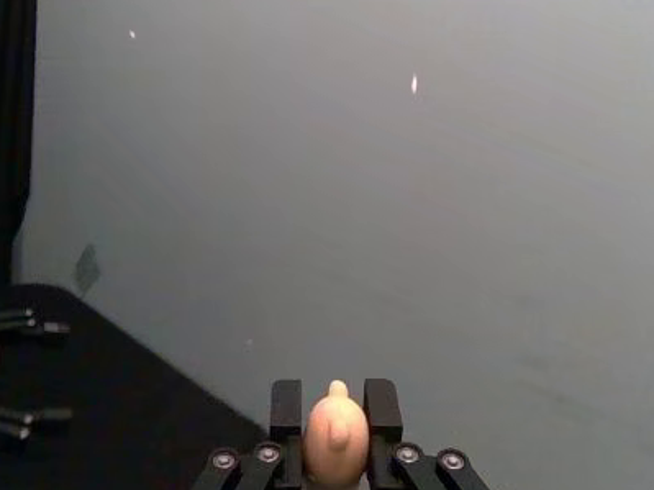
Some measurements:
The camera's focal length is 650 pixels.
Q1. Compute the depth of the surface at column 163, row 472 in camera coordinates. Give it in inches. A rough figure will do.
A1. Somewhere near 22 inches.

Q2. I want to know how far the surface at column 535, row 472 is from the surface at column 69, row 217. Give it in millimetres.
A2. It comes to 696 millimetres.

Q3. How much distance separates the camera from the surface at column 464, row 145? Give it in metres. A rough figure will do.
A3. About 0.49 metres from the camera.

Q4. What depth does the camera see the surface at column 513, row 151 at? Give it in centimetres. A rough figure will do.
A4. 47 centimetres or so.

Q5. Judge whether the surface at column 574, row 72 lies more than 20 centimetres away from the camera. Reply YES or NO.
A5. YES

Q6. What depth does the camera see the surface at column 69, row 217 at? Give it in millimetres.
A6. Looks like 901 millimetres.

